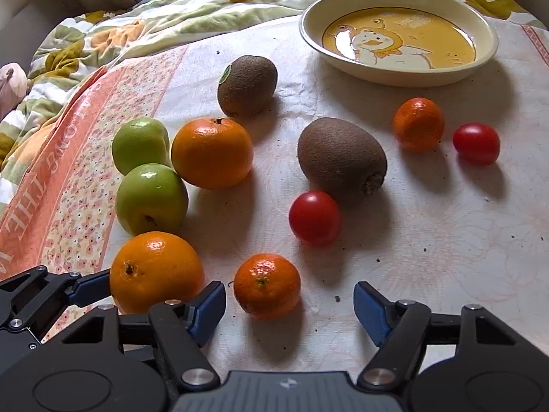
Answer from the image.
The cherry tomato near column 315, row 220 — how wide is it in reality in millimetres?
30 millimetres
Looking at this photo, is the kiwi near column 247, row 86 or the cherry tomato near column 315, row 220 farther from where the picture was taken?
The kiwi
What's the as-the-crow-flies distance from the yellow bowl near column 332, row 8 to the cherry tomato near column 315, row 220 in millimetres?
267 millimetres
